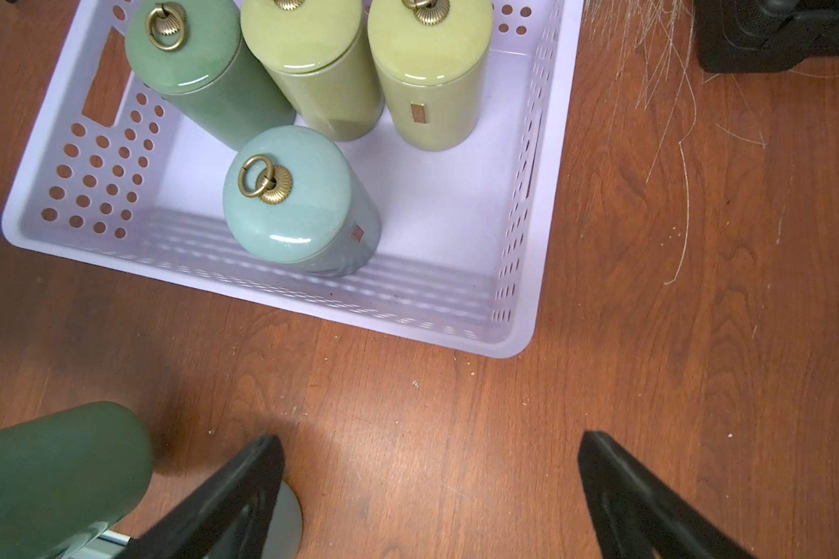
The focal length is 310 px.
Query: From the viewpoint of someone looking back toward the camera, is the blue-green tea canister at pixel (299,210) right of the yellow-green tea canister at pixel (430,37)?
Result: yes
Query: Is it wrong to say the blue-green tea canister at pixel (299,210) isn't to the right of the yellow-green tea canister at pixel (430,37)?
Result: no
